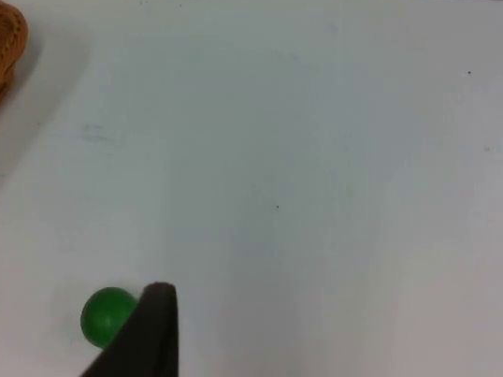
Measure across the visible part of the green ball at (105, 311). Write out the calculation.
Physical size ≈ 4.3 cm
Endpoints: (87, 338), (122, 289)
Size in pixels = √((122 - 87)² + (338 - 289)²) = 60 px
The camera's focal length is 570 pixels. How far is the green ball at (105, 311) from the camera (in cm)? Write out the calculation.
Distance from the camera = focal length × physical size / size in pixels = 570 × 4.3 / 60 = 40.9 cm
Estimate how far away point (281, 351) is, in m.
0.442
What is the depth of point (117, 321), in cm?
41.7
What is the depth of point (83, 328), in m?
0.423
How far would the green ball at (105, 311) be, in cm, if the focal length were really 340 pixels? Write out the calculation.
Distance from the camera = focal length × physical size / size in pixels = 340 × 4.3 / 60 = 24.4 cm
